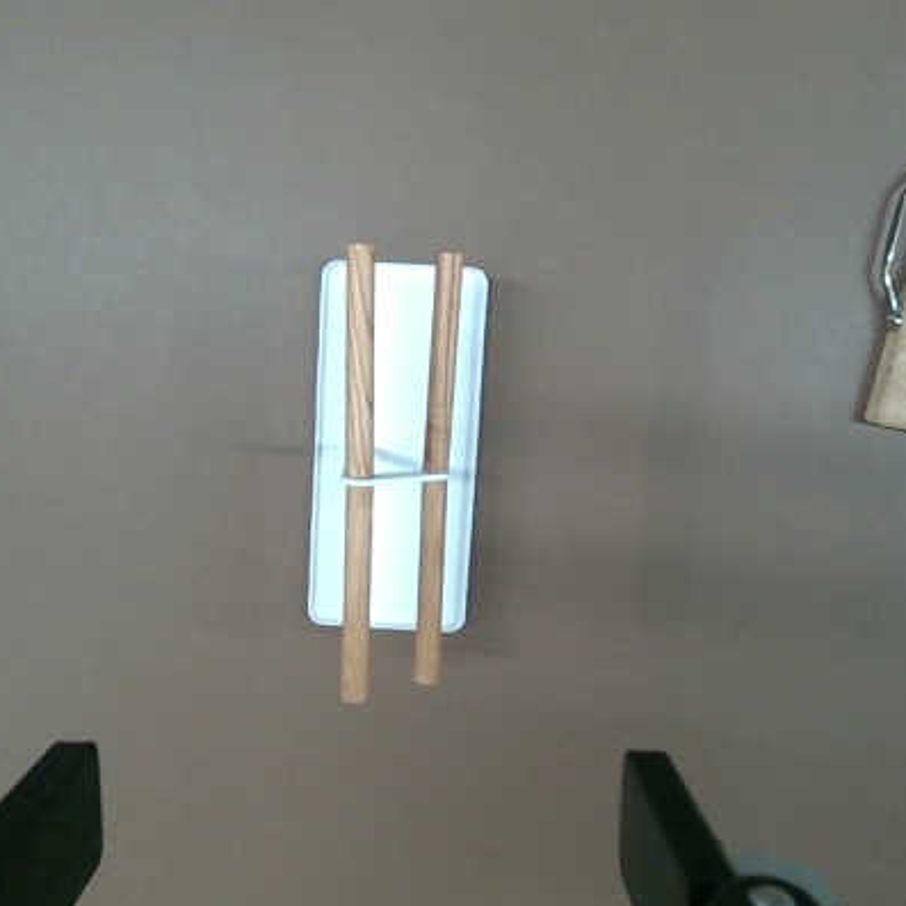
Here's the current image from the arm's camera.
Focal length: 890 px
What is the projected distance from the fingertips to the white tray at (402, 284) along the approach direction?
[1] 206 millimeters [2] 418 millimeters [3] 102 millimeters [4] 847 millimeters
2
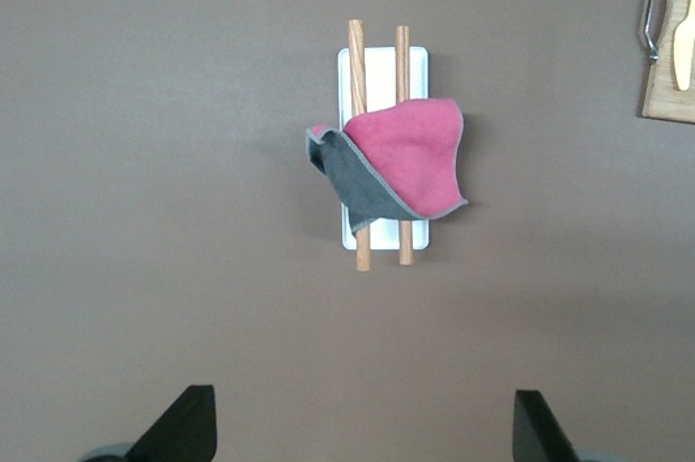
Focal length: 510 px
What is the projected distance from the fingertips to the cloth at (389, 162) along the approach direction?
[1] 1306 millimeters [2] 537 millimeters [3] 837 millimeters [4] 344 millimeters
4
